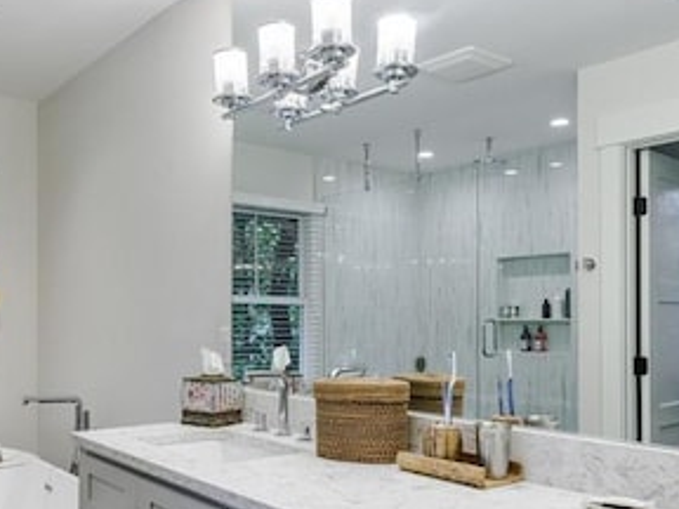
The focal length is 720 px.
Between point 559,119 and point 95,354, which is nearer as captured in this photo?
point 559,119

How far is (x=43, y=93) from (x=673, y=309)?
3.54 m

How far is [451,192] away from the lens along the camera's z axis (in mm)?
1894

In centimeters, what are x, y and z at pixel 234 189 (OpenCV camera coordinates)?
(-38, -23, 255)

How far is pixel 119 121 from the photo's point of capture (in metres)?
3.29

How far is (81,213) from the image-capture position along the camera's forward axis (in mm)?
3578

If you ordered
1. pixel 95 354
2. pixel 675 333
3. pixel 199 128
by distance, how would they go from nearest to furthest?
1. pixel 675 333
2. pixel 199 128
3. pixel 95 354

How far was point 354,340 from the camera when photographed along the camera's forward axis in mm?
2169

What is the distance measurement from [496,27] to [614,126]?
44 cm

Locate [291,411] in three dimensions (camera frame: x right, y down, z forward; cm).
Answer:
(-16, 50, 225)

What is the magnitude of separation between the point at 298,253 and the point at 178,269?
667 millimetres

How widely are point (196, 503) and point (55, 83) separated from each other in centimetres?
297

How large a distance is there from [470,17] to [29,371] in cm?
321

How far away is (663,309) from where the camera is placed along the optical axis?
152 cm

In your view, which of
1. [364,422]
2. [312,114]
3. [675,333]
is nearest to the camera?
[675,333]

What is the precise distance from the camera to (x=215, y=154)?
2647 millimetres

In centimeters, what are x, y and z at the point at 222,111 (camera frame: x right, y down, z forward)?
(-43, -50, 258)

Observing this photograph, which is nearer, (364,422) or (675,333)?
(675,333)

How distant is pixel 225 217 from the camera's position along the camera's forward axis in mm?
2585

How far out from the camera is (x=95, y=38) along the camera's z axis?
10.6ft

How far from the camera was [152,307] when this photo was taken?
9.72 ft

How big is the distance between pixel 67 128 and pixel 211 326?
179 cm

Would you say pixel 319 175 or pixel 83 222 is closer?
pixel 319 175
